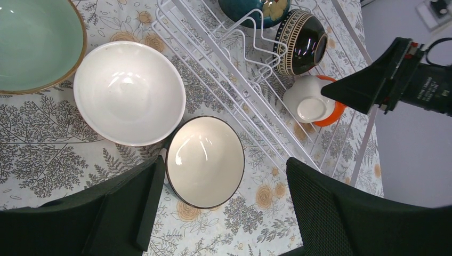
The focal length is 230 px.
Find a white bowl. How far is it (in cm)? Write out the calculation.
Pixel: (128, 93)
Endpoints: (103, 137), (156, 50)
Apparent span = sqrt((156 - 103)^2 + (137 - 50)^2) = 102 px
True span ≈ 11.6 cm
Depth = focal length * true span / apparent span = 230 * 11.6 / 102 = 26.2 cm
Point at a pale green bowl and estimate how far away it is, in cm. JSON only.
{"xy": [32, 42], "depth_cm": 24.7}
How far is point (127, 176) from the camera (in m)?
0.105
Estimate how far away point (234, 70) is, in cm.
26.1
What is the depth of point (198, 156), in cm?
34.2
